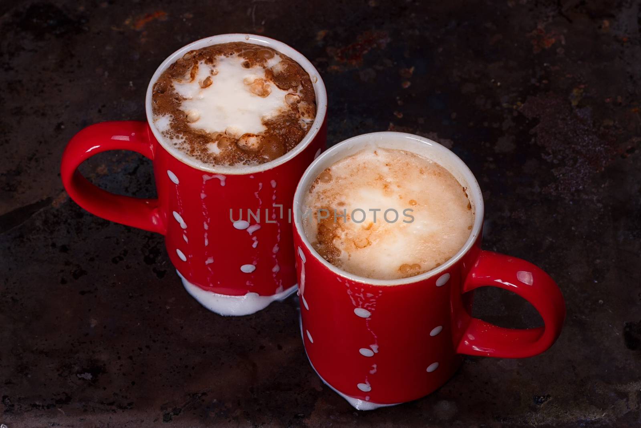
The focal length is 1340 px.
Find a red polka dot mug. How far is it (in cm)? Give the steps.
Pixel: (207, 201)
Endpoints: (95, 124), (295, 274)
Span in pixels = √((295 - 95)² + (274 - 124)²) = 250 px
True span ≈ 11.5 cm
Depth = focal length · true span / span in pixels = 1340 · 11.5 / 250 = 61.6 cm
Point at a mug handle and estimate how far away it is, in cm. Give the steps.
Pixel: (104, 197)
Endpoints: (89, 126), (133, 226)
Span in pixels = √((133 - 89)² + (226 - 126)²) = 109 px
True span ≈ 5.0 cm
Depth = focal length · true span / span in pixels = 1340 · 5.0 / 109 = 61.5 cm
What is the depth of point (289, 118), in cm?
60.3
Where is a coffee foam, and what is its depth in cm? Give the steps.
Pixel: (385, 194)
Endpoints: (303, 208), (472, 218)
Span in pixels = √((472 - 303)² + (218 - 208)²) = 169 px
True span ≈ 7.3 cm
Depth = focal length · true span / span in pixels = 1340 · 7.3 / 169 = 57.9 cm
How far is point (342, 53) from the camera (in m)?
0.747
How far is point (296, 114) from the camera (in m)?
0.606
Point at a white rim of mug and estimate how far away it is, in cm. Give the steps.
Pixel: (392, 135)
Endpoints: (294, 198), (482, 206)
Span in pixels = √((482 - 294)² + (206 - 198)²) = 188 px
True span ≈ 8.1 cm
Depth = focal length · true span / span in pixels = 1340 · 8.1 / 188 = 57.7 cm
